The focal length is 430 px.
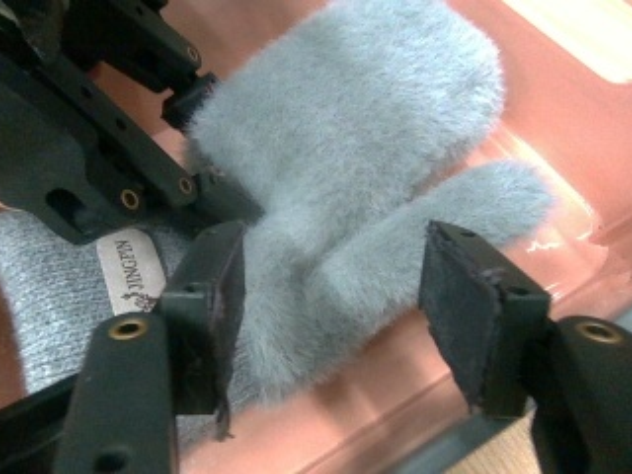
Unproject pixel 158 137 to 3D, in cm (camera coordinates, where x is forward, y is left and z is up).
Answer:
(22.3, 8.4, 5.3)

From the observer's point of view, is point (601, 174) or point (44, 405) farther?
point (601, 174)

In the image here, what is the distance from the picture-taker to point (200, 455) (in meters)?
0.159

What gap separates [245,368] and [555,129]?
16.9 centimetres

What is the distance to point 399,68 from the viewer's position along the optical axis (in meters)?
0.164

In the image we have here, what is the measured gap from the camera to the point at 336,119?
0.157 metres

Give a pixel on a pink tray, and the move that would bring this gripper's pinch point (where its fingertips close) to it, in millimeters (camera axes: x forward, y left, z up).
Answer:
(585, 117), offset (69, -108, 56)

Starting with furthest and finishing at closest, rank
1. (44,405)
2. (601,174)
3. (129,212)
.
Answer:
(601,174) → (129,212) → (44,405)

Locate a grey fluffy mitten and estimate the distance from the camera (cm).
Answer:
[348,127], 15.7 cm

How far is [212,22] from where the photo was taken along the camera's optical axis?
20.2cm

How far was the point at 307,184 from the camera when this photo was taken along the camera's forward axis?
151mm

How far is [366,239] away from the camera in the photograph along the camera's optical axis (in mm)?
144

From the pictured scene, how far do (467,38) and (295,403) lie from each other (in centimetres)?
15.7

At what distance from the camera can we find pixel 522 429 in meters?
0.164

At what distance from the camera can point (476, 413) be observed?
0.075m

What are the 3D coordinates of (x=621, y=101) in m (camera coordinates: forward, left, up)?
(0.166, -0.114, 0.051)

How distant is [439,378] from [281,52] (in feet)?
0.461

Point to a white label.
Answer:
(133, 273)

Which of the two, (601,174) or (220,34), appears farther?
(220,34)

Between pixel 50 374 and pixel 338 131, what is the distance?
0.389ft
